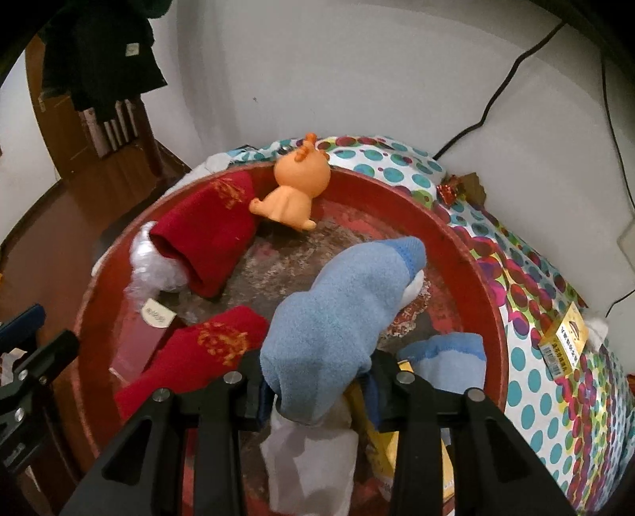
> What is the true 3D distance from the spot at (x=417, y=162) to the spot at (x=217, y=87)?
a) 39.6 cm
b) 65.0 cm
b)
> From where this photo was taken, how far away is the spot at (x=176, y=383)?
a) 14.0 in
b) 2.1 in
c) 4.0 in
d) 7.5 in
c)
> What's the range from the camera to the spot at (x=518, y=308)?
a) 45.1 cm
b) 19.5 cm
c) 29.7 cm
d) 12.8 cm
b)
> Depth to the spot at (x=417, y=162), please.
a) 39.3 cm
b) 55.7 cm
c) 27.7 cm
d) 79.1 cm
c)
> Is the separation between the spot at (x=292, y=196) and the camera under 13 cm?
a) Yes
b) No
b)
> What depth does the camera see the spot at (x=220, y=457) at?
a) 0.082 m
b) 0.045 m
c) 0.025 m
b)
